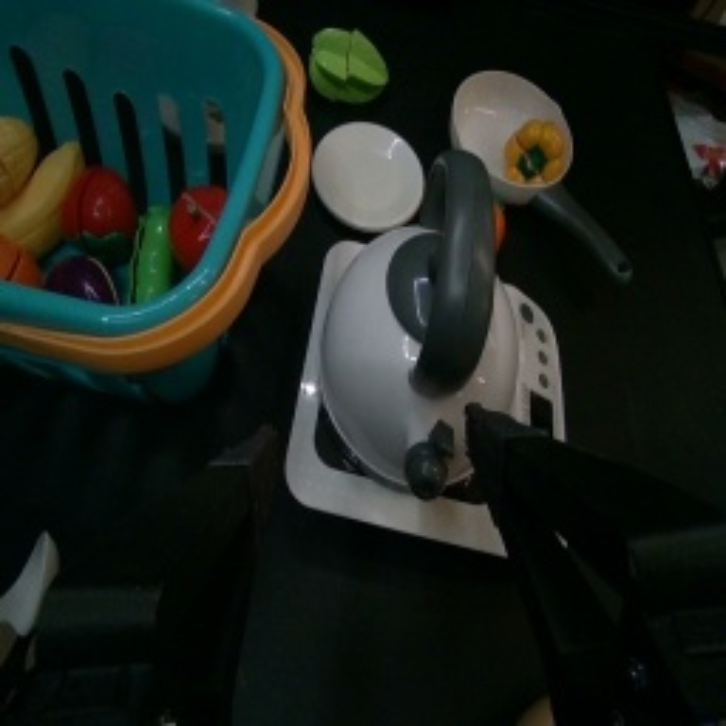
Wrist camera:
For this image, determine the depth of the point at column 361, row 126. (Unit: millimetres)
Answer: 428 millimetres from the camera.
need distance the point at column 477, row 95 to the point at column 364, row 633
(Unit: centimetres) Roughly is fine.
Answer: My estimate is 40 centimetres.
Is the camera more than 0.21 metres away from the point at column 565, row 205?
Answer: yep
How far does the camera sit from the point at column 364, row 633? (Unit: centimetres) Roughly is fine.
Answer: Its depth is about 27 centimetres.
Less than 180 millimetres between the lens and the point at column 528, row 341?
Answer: nope
